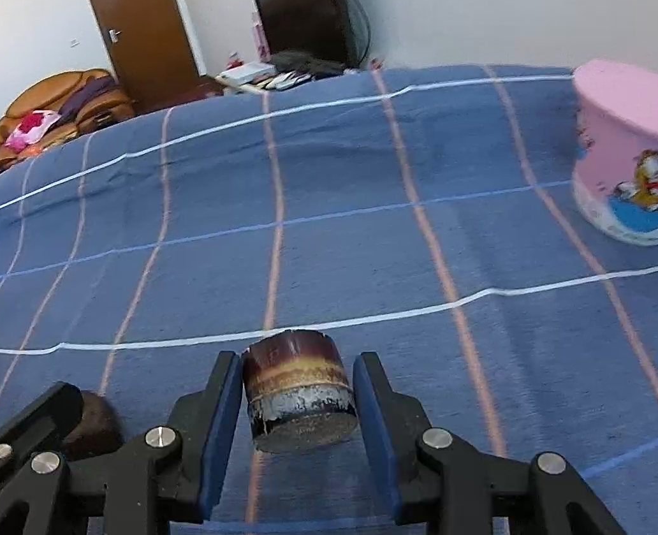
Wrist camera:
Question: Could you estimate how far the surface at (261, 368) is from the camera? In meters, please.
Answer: Approximately 0.112 meters.

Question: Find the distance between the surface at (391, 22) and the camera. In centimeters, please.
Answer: It's roughly 122.9 centimeters from the lens.

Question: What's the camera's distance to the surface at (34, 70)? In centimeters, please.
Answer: Its depth is about 270.3 centimeters.

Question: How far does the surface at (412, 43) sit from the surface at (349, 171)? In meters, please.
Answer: My estimate is 1.229 meters.

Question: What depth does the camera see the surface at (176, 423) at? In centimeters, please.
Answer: Roughly 8.1 centimeters.

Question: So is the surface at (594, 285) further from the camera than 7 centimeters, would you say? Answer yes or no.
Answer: yes

